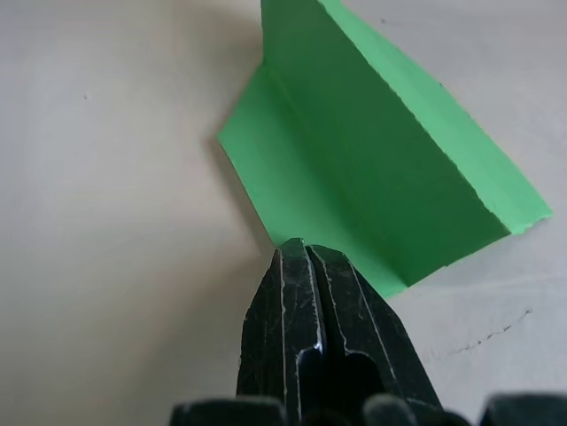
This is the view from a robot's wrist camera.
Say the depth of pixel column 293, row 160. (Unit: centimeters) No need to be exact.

12

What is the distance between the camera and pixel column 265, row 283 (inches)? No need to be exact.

3

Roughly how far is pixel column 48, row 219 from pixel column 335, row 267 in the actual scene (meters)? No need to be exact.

0.09

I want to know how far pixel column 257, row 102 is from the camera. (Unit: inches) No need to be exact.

5

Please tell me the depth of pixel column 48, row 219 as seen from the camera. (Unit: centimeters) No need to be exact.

10

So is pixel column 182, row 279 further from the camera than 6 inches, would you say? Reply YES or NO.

NO.

